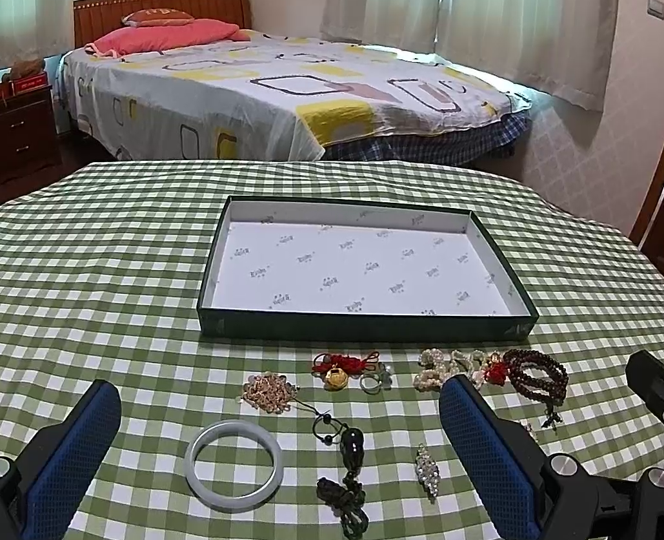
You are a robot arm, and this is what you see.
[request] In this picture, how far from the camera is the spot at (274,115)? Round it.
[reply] Roughly 0.75 m.
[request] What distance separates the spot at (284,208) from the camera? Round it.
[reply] Roughly 0.49 m from the viewpoint.
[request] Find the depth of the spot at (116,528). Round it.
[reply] 0.19 m from the camera.
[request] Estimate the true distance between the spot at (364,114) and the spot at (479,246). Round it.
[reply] That's roughly 0.48 m.
